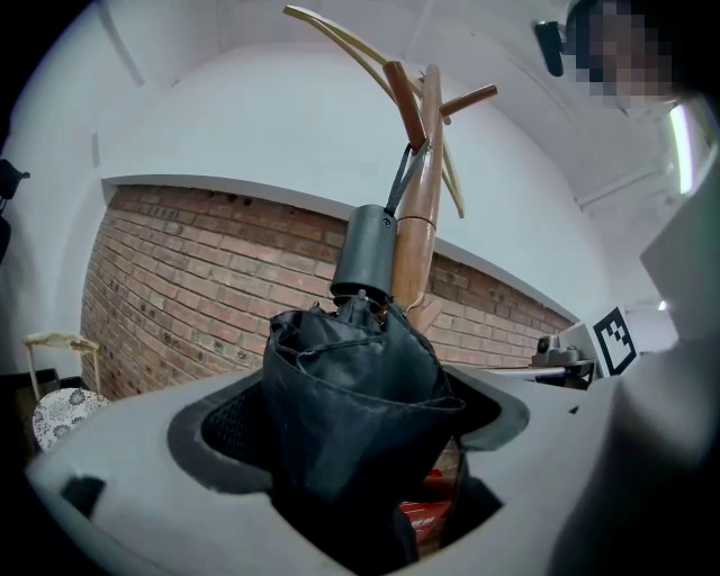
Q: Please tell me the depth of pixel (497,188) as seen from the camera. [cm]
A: Roughly 55.9 cm from the viewpoint.
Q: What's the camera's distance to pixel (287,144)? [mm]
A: Its depth is about 433 mm.
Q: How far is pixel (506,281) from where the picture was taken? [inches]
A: Close to 24.0 in.
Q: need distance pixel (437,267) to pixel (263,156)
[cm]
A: Around 72.2 cm, point to point.
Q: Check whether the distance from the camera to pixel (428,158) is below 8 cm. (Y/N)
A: N
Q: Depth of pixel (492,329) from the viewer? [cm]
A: 64.4 cm, roughly.
